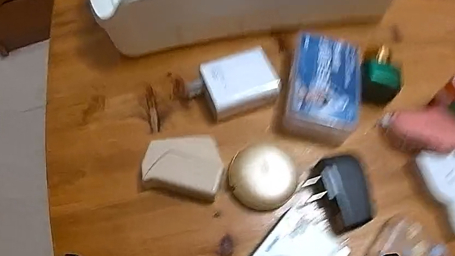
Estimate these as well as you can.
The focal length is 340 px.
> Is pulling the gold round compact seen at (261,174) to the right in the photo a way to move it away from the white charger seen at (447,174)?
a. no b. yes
a. no
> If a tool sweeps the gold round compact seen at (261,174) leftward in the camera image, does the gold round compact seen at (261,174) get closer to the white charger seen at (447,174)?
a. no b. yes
a. no
